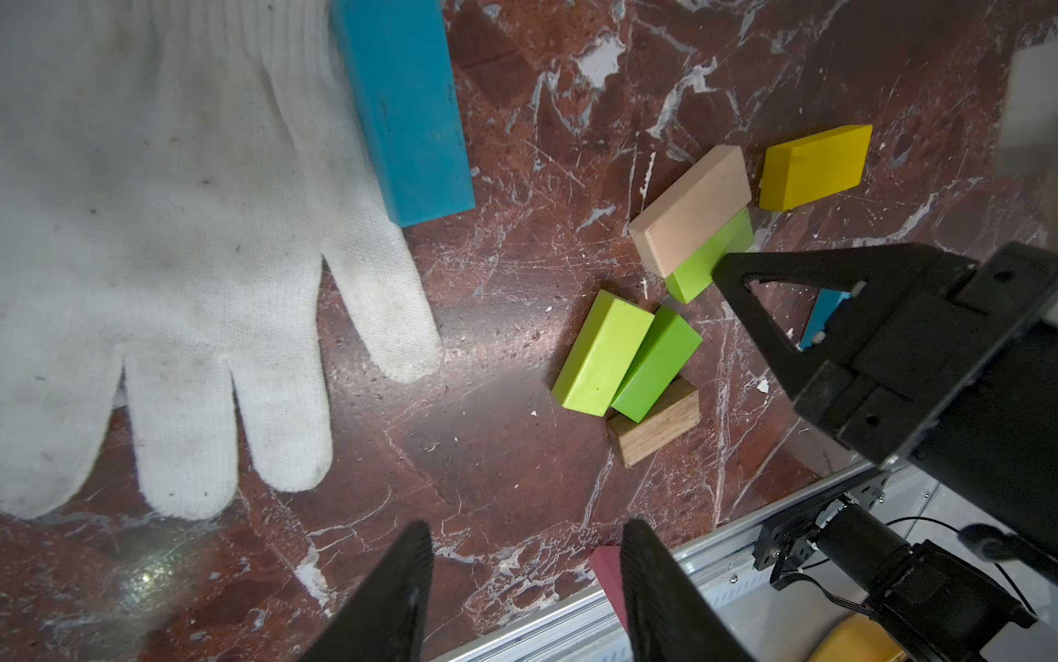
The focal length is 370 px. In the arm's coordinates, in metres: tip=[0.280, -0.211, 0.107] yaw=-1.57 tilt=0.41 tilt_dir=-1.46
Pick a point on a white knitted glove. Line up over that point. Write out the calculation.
White knitted glove: at (185, 166)
Going straight down, the gripper lands at: (447, 362)
Gap right in the picture: about -0.072 m
Gap up in the picture: about 0.081 m
Picture right, in the arm's axes = (cos(yaw), sin(yaw)) = (cos(-1.57), sin(-1.57)) = (0.001, -1.000)
Picture up, in the arm's axes = (-sin(yaw), cos(yaw)) = (1.000, 0.001)
Move = gap right * picture right + gap up * picture up = -0.072 * (0.001, -1.000) + 0.081 * (1.000, 0.001) = (0.081, 0.072) m
New position = tip + move = (0.280, -0.211) + (0.081, 0.072) = (0.361, -0.139) m
Length of the move = sqrt(0.081^2 + 0.072^2) = 0.108 m
Lined up before the move (within 0.02 m)? 0.108 >= 0.02, so no
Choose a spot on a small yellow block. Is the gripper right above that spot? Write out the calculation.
Small yellow block: at (813, 166)
Going straight down, the gripper lands at: (447, 362)
Gap right in the picture: about 0.197 m
Gap up in the picture: about 0.077 m
Picture right, in the arm's axes = (cos(yaw), sin(yaw)) = (cos(-1.57), sin(-1.57)) = (0.001, -1.000)
Picture up, in the arm's axes = (-sin(yaw), cos(yaw)) = (1.000, 0.001)
Move = gap right * picture right + gap up * picture up = 0.197 * (0.001, -1.000) + 0.077 * (1.000, 0.001) = (0.077, -0.197) m
New position = tip + move = (0.280, -0.211) + (0.077, -0.197) = (0.357, -0.408) m
Length of the move = sqrt(0.077^2 + (-0.197)^2) = 0.212 m
Lined up (within 0.02 m)? 0.212 >= 0.02, so no
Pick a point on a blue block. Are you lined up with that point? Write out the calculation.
Blue block: at (391, 35)
Going straight down, the gripper lands at: (447, 362)
Gap right in the picture: about -0.010 m
Gap up in the picture: about 0.114 m
Picture right, in the arm's axes = (cos(yaw), sin(yaw)) = (cos(-1.57), sin(-1.57)) = (0.001, -1.000)
Picture up, in the arm's axes = (-sin(yaw), cos(yaw)) = (1.000, 0.001)
Move = gap right * picture right + gap up * picture up = -0.010 * (0.001, -1.000) + 0.114 * (1.000, 0.001) = (0.114, 0.010) m
New position = tip + move = (0.280, -0.211) + (0.114, 0.010) = (0.394, -0.201) m
Length of the move = sqrt(0.114^2 + 0.010^2) = 0.114 m
Lined up (within 0.02 m)? 0.114 >= 0.02, so no
